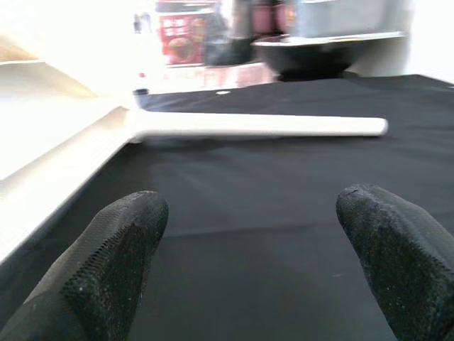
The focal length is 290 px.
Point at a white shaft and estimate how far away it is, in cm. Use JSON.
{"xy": [149, 123], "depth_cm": 38.2}
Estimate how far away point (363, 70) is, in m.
0.929
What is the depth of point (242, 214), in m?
0.277
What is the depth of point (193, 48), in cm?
105.0
